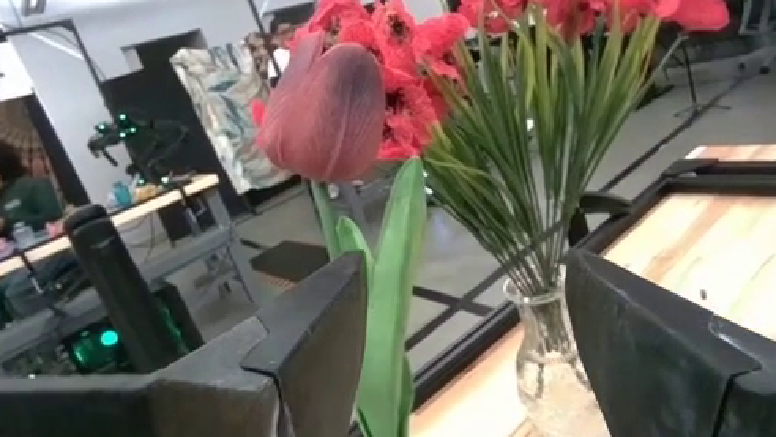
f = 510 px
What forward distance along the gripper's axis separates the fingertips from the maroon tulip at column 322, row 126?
2.1 in.
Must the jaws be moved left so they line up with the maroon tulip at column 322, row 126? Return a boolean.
True
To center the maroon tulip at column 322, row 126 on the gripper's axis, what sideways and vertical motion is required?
Left 1.6 in and up 0.8 in.
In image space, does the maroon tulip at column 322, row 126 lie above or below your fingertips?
Above.
